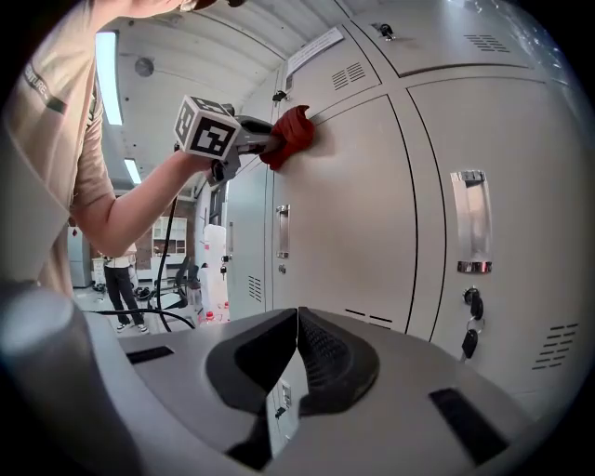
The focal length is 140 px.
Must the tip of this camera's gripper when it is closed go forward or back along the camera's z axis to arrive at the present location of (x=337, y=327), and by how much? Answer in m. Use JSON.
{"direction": "back", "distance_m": 0.032}

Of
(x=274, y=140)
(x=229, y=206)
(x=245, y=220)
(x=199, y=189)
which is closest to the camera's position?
(x=274, y=140)

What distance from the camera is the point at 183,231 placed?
3.44m

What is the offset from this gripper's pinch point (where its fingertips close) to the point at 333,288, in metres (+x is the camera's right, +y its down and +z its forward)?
(0.059, 0.023, 0.094)

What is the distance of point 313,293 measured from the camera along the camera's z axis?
226 mm

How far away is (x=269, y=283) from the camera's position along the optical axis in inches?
12.32

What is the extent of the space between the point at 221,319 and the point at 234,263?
39.54 inches

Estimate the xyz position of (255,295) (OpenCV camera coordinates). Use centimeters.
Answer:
(-11.7, 15.6, 35.8)

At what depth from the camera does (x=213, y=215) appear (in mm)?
3158

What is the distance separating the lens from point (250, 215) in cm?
37.8

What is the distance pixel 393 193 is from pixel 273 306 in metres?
0.31

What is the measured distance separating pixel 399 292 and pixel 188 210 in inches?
192.40

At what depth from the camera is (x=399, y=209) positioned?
14.1 cm

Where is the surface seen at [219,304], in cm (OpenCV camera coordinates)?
(-83.4, 70.8, 130.3)

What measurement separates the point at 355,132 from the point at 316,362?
27.0cm

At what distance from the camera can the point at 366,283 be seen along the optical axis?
0.17 meters

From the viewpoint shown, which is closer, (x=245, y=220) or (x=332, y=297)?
(x=332, y=297)

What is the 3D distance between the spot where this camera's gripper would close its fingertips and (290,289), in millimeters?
165

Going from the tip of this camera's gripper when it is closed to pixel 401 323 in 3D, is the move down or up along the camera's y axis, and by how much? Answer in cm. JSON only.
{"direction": "down", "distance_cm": 5.1}

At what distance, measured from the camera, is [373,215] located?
163 millimetres

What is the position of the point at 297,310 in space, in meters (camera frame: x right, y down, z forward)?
(-0.001, 0.056, 0.100)

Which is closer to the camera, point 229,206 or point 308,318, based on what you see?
point 308,318

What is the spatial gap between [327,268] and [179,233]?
4696 mm

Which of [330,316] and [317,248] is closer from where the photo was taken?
[330,316]

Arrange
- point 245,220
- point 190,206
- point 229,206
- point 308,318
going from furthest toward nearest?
point 190,206, point 229,206, point 245,220, point 308,318

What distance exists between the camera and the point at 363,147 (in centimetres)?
16.7

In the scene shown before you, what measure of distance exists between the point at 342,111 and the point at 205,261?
5.432 feet
